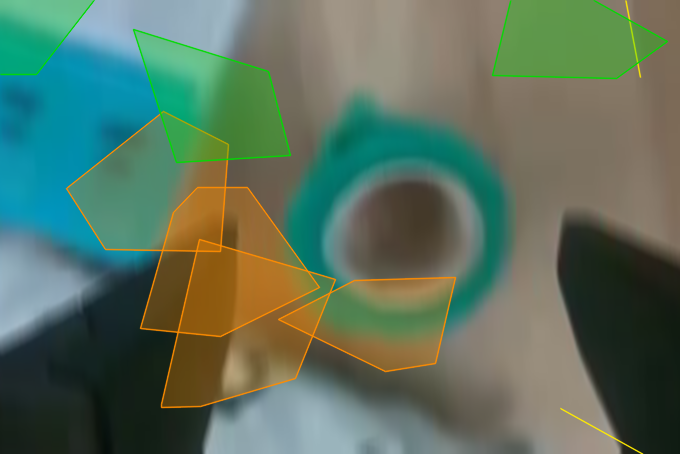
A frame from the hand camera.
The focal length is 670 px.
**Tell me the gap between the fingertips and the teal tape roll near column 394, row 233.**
Approximately 8.7 centimetres.

